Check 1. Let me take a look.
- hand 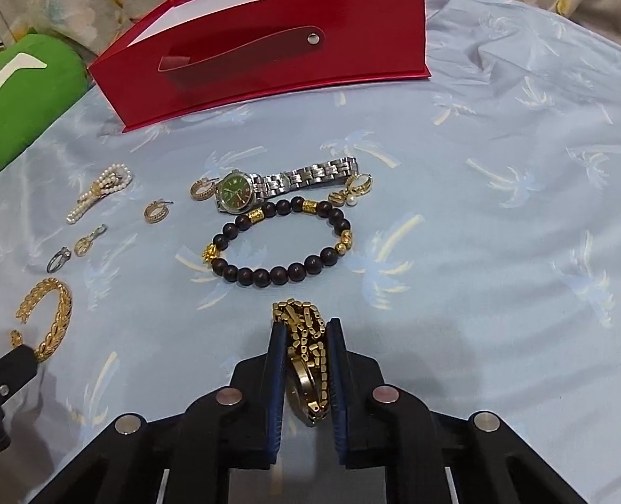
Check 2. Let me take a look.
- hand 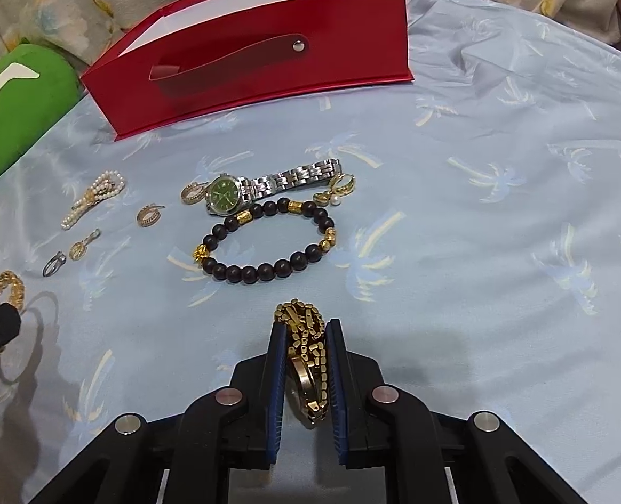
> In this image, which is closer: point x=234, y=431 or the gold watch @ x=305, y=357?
point x=234, y=431
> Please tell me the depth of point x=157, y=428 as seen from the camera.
0.065 metres
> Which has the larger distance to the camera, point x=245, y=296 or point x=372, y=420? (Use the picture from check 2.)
point x=245, y=296
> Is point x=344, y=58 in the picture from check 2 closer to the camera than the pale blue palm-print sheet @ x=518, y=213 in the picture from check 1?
no
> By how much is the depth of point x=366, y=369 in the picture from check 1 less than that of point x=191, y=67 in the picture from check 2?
0.170 metres
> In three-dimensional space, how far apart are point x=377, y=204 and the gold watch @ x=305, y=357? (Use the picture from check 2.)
0.099 metres
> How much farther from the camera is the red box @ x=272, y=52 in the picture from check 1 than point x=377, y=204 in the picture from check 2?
0.061 metres
